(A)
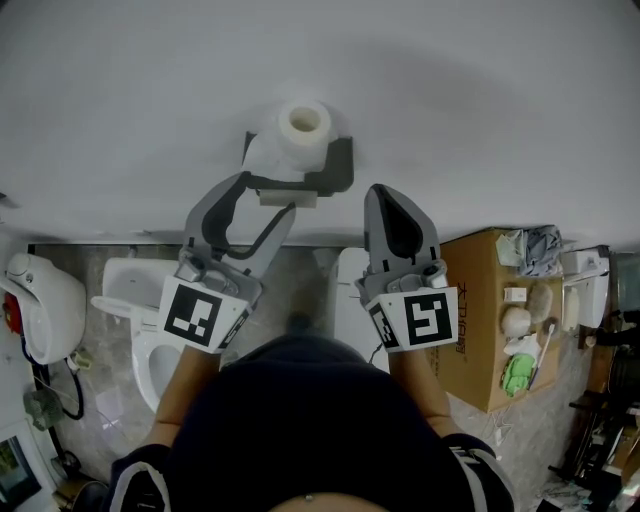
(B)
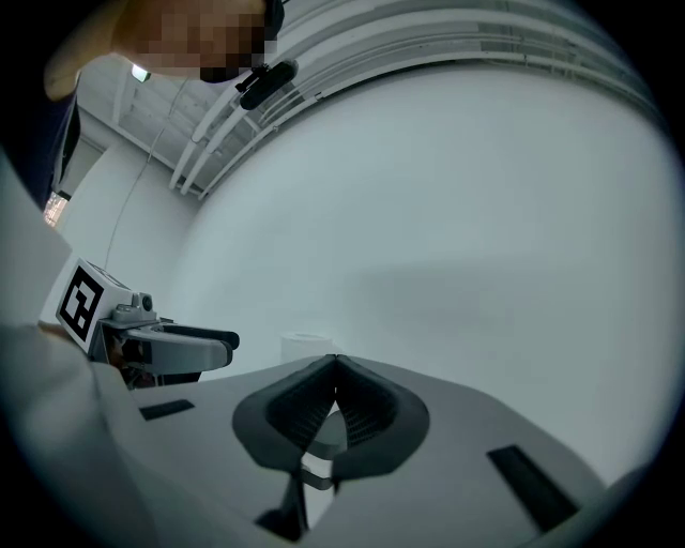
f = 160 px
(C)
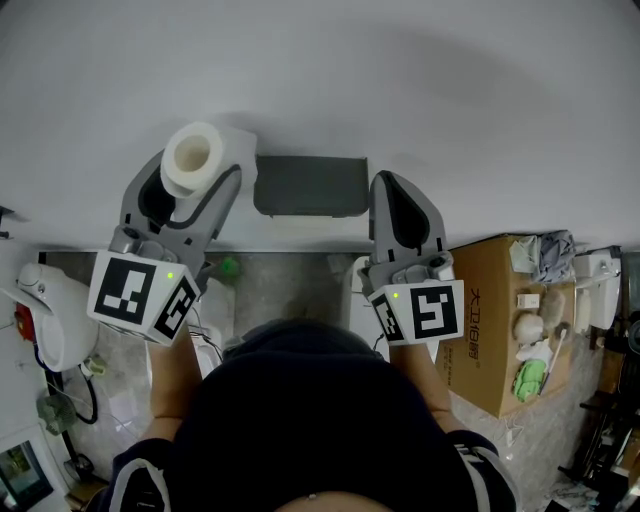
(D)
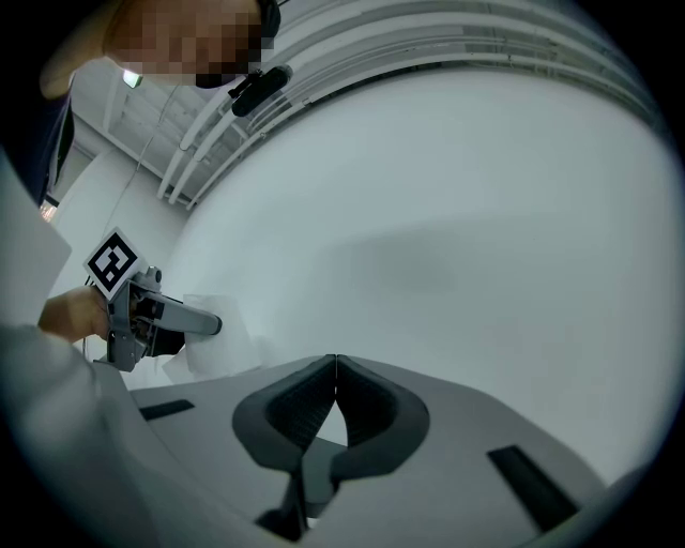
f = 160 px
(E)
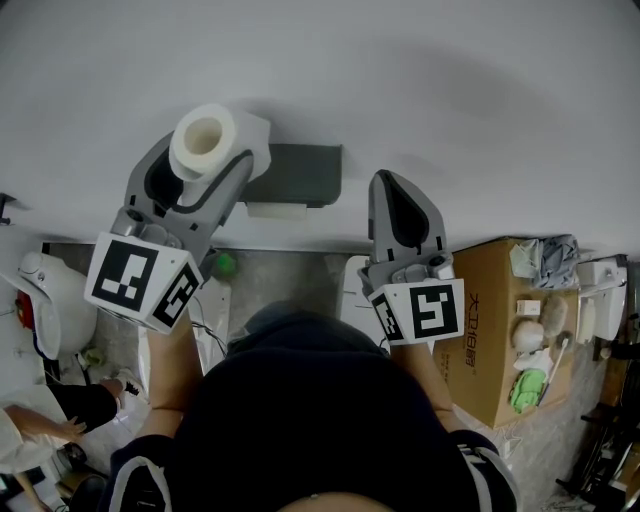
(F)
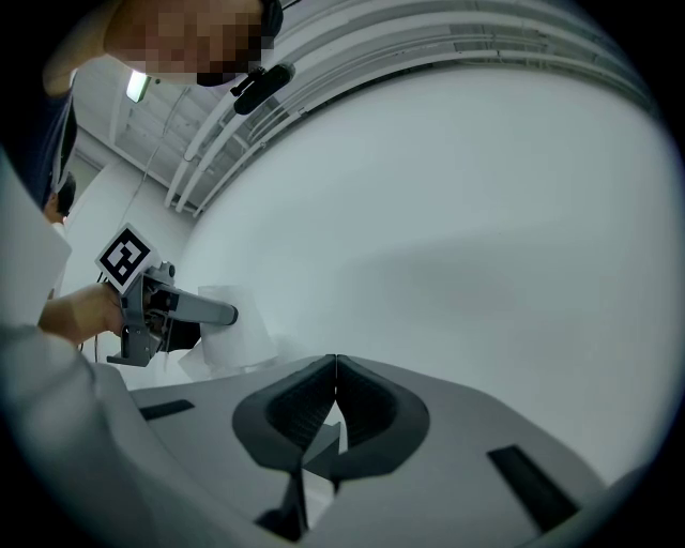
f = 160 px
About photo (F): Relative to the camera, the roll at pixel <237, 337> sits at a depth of 17.9 centimeters.
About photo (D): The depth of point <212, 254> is 47.2 centimeters.
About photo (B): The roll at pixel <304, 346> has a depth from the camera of 24.6 centimeters.
